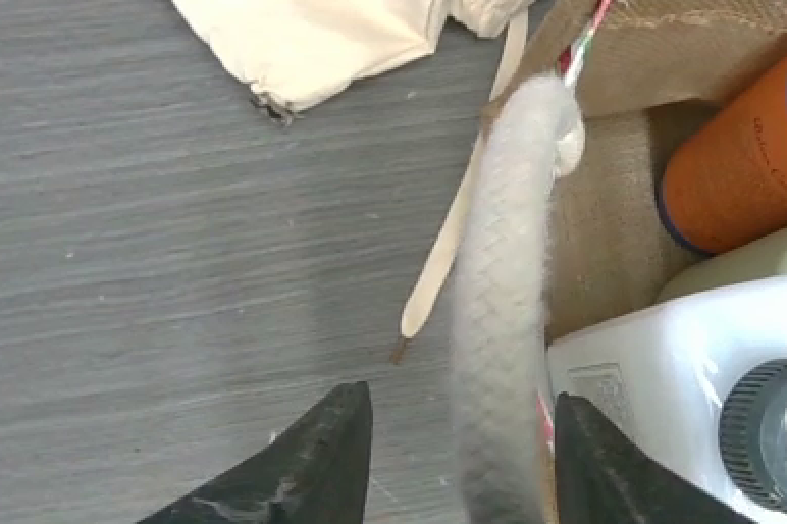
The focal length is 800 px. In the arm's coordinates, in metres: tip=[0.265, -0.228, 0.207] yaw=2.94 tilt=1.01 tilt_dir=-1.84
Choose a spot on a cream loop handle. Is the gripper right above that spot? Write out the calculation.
Cream loop handle: at (500, 335)
Spot straight below the gripper: (459, 408)
Offset right in the image: about 0.002 m
Offset up in the image: about 0.010 m
Image right, in the arm's axes = (cos(yaw), sin(yaw)) = (cos(2.94), sin(2.94)) = (-0.980, 0.200)
Image up, in the arm's axes = (-sin(yaw), cos(yaw)) = (-0.200, -0.980)
Move = offset right * image right + offset up * image up = 0.002 * (-0.980, 0.200) + 0.010 * (-0.200, -0.980) = (-0.004, -0.009) m
Goal = tip + move = (0.265, -0.228) + (-0.004, -0.009) = (0.261, -0.237) m
Length of the move = sqrt((-0.004)^2 + (-0.009)^2) = 0.010 m
Lined up (within 0.02 m)? 0.010 < 0.02, so yes
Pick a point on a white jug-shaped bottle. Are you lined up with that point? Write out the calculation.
White jug-shaped bottle: at (694, 359)
Spot straight below the gripper: (459, 408)
Offset right in the image: about 0.058 m
Offset up in the image: about 0.012 m
Image right, in the arm's axes = (cos(yaw), sin(yaw)) = (cos(2.94), sin(2.94)) = (-0.980, 0.200)
Image up, in the arm's axes = (-sin(yaw), cos(yaw)) = (-0.200, -0.980)
Move = offset right * image right + offset up * image up = 0.058 * (-0.980, 0.200) + 0.012 * (-0.200, -0.980) = (-0.059, 0.000) m
Goal = tip + move = (0.265, -0.228) + (-0.059, 0.000) = (0.206, -0.228) m
Length of the move = sqrt((-0.059)^2 + 0.000^2) = 0.059 m
Lined up (within 0.02 m)? 0.059 >= 0.02, so no
